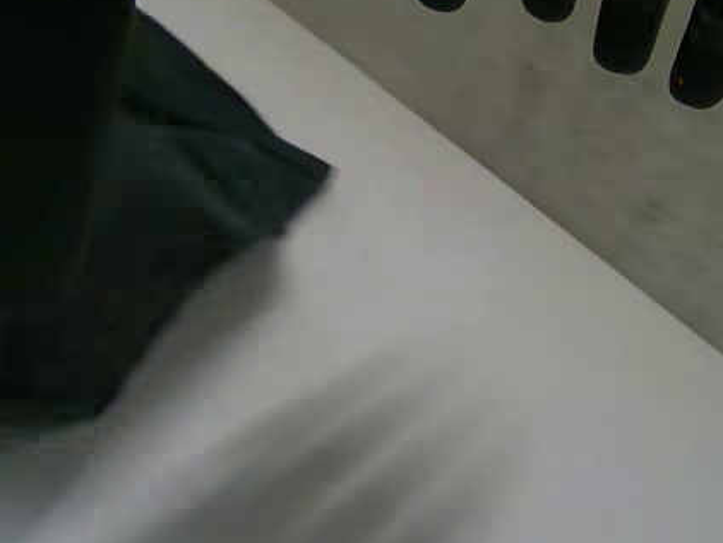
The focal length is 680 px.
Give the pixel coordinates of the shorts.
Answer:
(203, 194)

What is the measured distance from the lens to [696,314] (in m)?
0.650

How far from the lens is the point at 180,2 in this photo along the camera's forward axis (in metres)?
0.702

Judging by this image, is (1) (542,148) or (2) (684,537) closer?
(2) (684,537)

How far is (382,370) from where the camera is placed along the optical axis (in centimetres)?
36.2

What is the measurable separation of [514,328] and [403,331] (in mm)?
106

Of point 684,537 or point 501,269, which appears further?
point 501,269

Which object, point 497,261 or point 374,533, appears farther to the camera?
point 497,261

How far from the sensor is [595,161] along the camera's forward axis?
677 millimetres

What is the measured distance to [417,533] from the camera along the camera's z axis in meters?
0.283

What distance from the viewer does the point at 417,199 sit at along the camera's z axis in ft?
1.894

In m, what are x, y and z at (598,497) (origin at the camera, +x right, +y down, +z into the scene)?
(0.128, 0.122, 0.357)

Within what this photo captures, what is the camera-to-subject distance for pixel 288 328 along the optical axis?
359 mm

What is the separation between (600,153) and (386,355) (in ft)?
1.352

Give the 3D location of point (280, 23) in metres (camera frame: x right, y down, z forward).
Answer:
(-0.097, -0.299, 0.813)

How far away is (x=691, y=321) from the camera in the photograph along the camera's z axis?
2.146ft

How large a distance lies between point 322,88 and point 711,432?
1.573ft

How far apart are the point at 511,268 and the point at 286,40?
39.5 cm
